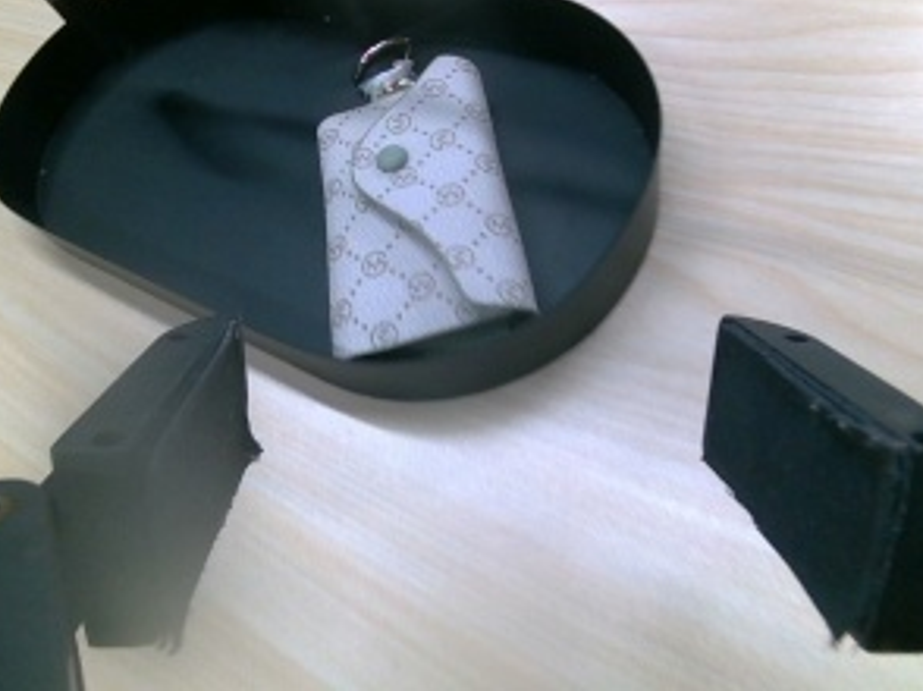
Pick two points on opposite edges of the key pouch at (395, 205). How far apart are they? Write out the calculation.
Real size ≈ 6.0 cm
Endpoints: (327, 222), (504, 178)
Size in the image = √((504 - 327)² + (222 - 178)²) = 182 px
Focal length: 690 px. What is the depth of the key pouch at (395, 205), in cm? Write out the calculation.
Depth = focal length · real size / size in the image = 690 · 6.0 / 182 = 22.7 cm
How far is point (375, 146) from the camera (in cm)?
22.8
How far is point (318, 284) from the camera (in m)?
0.244
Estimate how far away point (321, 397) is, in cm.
22.2
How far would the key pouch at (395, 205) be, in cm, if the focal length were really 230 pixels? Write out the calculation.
Depth = focal length · real size / size in the image = 230 · 6.0 / 182 = 7.6 cm
